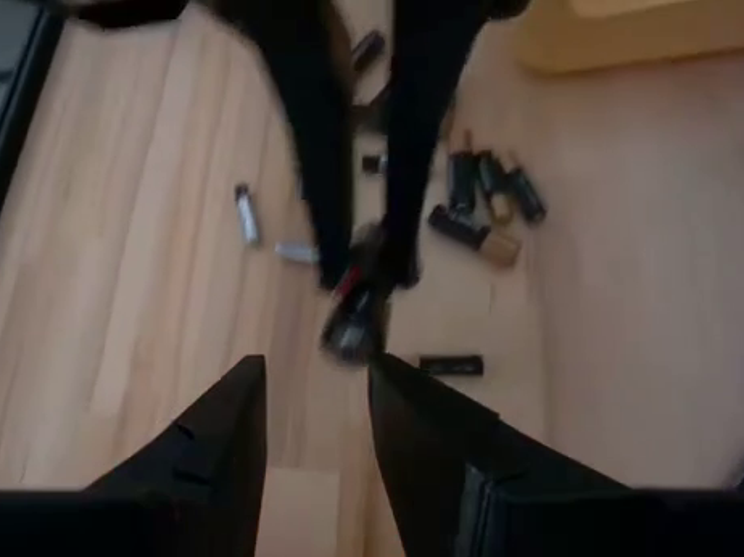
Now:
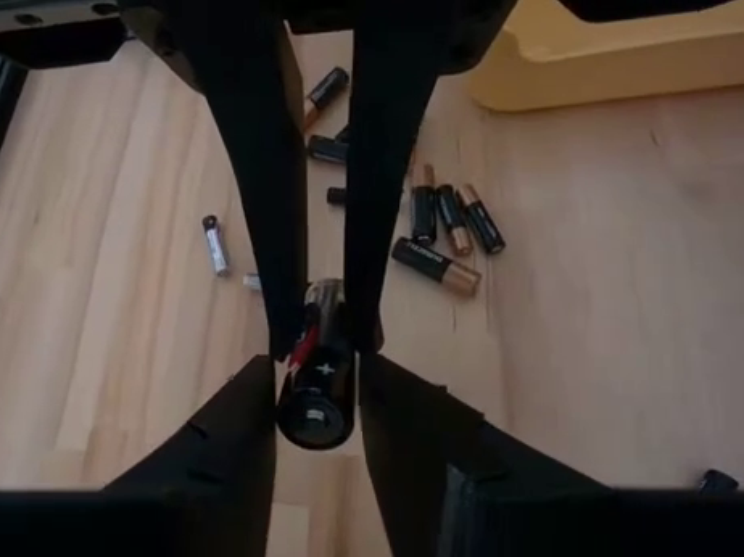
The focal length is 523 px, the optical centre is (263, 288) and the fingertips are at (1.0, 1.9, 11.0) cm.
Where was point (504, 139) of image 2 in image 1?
[550, 102]
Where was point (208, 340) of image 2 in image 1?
[239, 309]
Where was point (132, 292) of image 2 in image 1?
[163, 262]
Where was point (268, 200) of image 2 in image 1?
[315, 144]
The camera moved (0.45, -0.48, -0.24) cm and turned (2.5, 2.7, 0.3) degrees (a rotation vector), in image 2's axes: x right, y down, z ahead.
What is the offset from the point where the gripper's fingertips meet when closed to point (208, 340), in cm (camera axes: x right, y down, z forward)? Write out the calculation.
In image 1: (239, 309)
Lens distortion: small
Without the rotation = (239, 309) rotated by (-2.5, -2.7, -0.3) degrees = (214, 332)
Disparity in y = 332 - 340 = -8 px, too small to triangulate
Depth by eye ≈ 31.6 cm
Right of the camera = (x - centre x) · depth / focal length = (208 - 263) · 31.6 / 523 = -3.3 cm
Down from the camera = (y - centre y) · depth / focal length = (340 - 288) · 31.6 / 523 = 3.1 cm
Offset = (right, down, depth) - fingertips = (-3.3, 3.1, 31.6) - (1.0, 1.9, 11.0) = (-4.3, 1.2, 20.6) cm
Between the fingers? no
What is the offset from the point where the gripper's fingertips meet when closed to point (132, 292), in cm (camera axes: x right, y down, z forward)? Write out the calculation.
In image 1: (163, 262)
Lens distortion: small
Without the rotation = (163, 262) rotated by (-2.5, -2.7, -0.3) degrees = (137, 285)
Disparity in y = 285 - 292 = -7 px, too small to triangulate
Depth by eye ≈ 34.7 cm
Right of the camera = (x - centre x) · depth / focal length = (132 - 263) · 34.7 / 523 = -8.7 cm
Down from the camera = (y - centre y) · depth / focal length = (292 - 288) · 34.7 / 523 = 0.3 cm
Offset = (right, down, depth) - fingertips = (-8.7, 0.3, 34.7) - (1.0, 1.9, 11.0) = (-9.7, -1.6, 23.7) cm
Between the fingers? no
